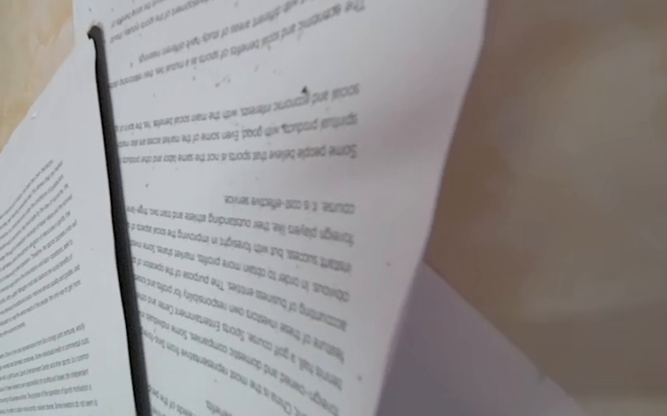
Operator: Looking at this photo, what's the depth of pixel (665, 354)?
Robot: 103 millimetres
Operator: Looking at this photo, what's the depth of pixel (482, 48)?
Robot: 121 millimetres
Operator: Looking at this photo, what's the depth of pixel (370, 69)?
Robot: 136 millimetres
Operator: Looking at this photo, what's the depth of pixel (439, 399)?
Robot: 123 millimetres
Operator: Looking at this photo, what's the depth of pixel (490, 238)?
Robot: 119 millimetres
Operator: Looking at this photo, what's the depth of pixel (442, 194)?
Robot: 125 millimetres
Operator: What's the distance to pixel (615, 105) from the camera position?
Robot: 108 millimetres
